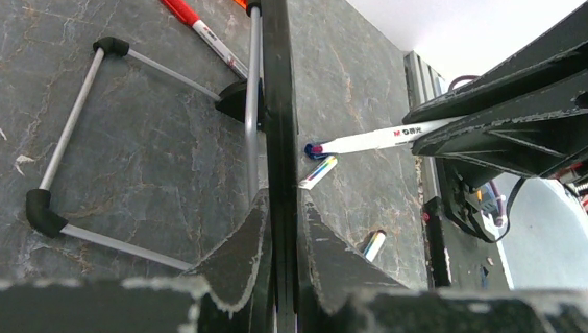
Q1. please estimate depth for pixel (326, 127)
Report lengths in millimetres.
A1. 462 mm.

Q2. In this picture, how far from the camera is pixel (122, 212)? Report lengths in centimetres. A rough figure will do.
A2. 26 cm.

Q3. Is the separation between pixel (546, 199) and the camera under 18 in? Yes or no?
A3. No.

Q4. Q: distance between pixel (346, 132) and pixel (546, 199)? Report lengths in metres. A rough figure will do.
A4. 0.59 m.

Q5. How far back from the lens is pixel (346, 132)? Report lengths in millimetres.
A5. 484 mm.

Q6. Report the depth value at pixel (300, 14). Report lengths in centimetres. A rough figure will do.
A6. 58 cm.

